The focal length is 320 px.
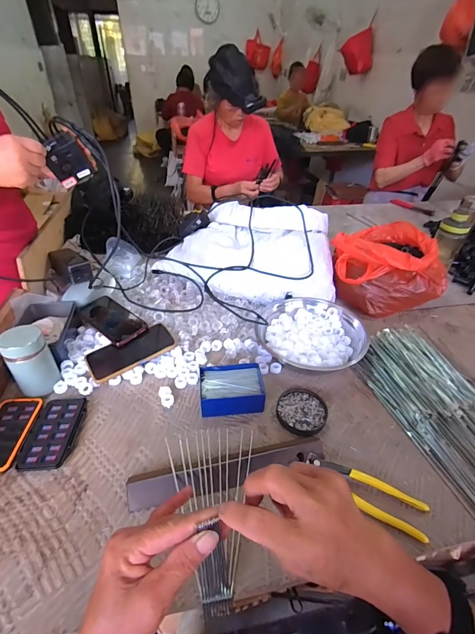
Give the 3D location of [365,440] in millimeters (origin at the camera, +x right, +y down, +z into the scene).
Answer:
(210, 203, 521)

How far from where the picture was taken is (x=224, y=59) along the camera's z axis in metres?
1.243

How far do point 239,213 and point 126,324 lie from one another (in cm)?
42.5

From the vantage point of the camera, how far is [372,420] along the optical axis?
0.554 m

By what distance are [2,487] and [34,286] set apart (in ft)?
1.427

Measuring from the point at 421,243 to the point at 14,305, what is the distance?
959 millimetres

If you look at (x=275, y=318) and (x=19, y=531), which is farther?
(x=275, y=318)

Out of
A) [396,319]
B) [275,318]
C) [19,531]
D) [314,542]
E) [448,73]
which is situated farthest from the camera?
[448,73]

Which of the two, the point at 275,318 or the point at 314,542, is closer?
the point at 314,542

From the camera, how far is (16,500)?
17.01 inches

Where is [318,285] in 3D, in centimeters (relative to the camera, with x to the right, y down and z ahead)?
(19.1, -7.3, 74.5)

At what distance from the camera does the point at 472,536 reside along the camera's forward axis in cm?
42.0

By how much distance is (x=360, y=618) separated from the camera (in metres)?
0.281

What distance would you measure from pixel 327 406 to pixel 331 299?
0.292 metres

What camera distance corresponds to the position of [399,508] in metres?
0.436

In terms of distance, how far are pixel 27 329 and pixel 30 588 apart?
0.366 meters

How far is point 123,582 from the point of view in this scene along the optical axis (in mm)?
223

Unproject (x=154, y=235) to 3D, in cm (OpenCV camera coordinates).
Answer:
(-25.2, -24.8, 96.2)

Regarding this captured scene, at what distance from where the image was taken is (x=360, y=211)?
4.716 ft

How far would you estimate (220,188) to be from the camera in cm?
145.8

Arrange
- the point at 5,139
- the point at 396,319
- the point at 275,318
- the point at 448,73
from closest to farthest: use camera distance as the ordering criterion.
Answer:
the point at 5,139 < the point at 275,318 < the point at 396,319 < the point at 448,73

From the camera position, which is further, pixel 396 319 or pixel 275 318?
pixel 396 319

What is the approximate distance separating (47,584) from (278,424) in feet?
1.170
